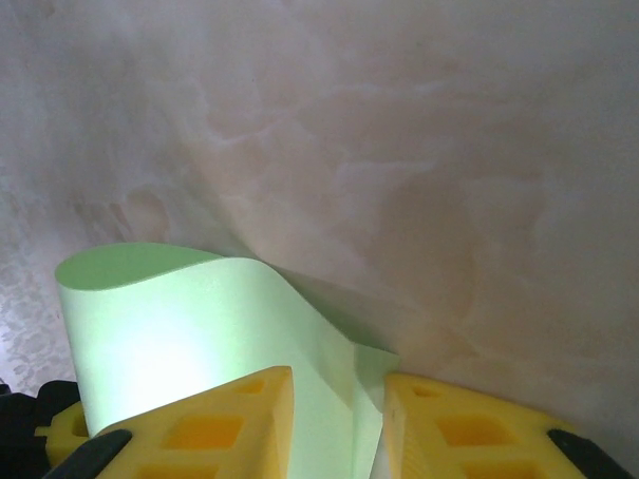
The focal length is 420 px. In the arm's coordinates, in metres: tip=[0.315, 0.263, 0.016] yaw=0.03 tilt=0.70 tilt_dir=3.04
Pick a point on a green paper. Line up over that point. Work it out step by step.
Green paper: at (167, 321)
Going straight down, the gripper lands at: (353, 376)
Offset right in the image ≈ -0.041 m
Offset up in the image ≈ 0.009 m
Image right, in the arm's axes = (cos(yaw), sin(yaw)) = (cos(0.03), sin(0.03)) = (1.000, 0.030)
Image up, in the arm's axes = (-sin(yaw), cos(yaw)) = (-0.030, 1.000)
Move = offset right × image right + offset up × image up = -0.041 × (1.000, 0.030) + 0.009 × (-0.030, 1.000) = (-0.041, 0.008) m
Goal = tip + move = (0.315, 0.263) + (-0.041, 0.008) = (0.274, 0.271) m
Length of the move = √((-0.041)² + 0.008²) = 0.042 m
Lined up before moving (within 0.02 m)? 0.042 ≥ 0.02, so no
